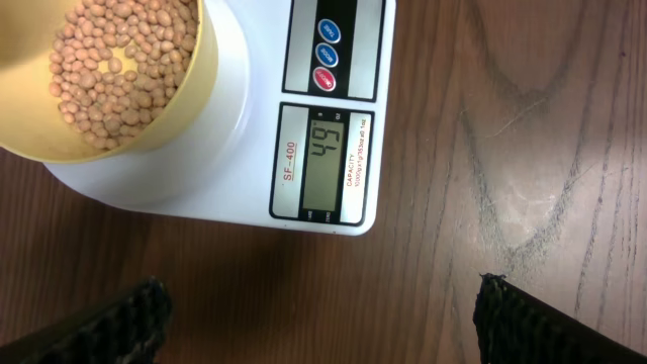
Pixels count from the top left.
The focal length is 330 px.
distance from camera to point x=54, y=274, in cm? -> 22.8 cm
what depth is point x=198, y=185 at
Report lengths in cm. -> 19.4 cm
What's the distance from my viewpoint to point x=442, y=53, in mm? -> 208 mm
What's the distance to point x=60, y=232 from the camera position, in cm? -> 22.9 cm
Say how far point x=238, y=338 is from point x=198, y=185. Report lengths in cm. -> 10.2 cm
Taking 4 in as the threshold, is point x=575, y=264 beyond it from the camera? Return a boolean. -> True
